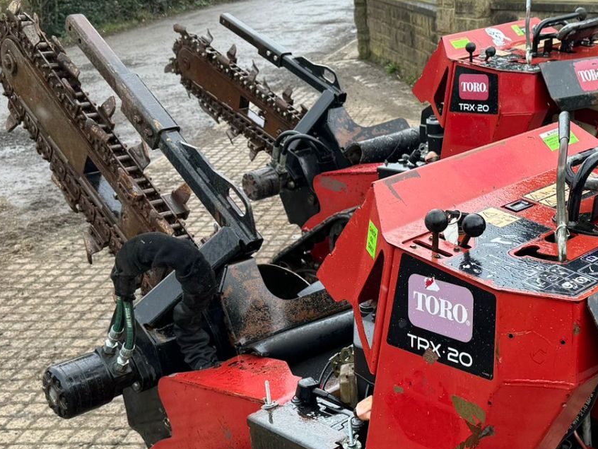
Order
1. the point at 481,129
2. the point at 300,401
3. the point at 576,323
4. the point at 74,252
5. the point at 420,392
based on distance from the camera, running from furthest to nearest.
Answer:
1. the point at 74,252
2. the point at 481,129
3. the point at 300,401
4. the point at 420,392
5. the point at 576,323

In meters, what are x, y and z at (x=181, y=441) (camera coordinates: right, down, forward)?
(-0.46, 0.85, 3.66)

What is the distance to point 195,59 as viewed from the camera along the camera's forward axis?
23.1 feet

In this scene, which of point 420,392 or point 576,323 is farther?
point 420,392

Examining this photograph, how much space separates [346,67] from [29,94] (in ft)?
39.5

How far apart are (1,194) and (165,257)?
8355 mm

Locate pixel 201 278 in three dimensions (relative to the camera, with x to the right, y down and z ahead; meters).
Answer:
(-0.35, 0.20, 3.40)

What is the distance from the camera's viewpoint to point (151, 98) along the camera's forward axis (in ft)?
13.6

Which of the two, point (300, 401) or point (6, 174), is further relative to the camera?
point (6, 174)

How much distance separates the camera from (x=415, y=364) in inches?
89.7

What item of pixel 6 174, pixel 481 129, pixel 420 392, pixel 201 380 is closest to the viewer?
pixel 420 392

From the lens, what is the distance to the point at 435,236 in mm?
2164

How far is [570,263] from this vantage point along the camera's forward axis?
2087 mm

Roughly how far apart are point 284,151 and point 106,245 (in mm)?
2060

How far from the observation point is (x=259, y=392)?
3213 millimetres

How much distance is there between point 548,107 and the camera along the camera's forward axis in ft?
19.0

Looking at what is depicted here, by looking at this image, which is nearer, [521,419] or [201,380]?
[521,419]

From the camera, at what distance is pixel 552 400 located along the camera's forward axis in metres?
2.00

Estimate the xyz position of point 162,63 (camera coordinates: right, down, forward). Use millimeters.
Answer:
(-2622, -3139, 18786)

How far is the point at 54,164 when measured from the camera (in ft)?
15.8

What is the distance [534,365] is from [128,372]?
2185mm

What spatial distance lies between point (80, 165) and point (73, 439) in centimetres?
171

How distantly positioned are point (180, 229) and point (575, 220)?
2161mm
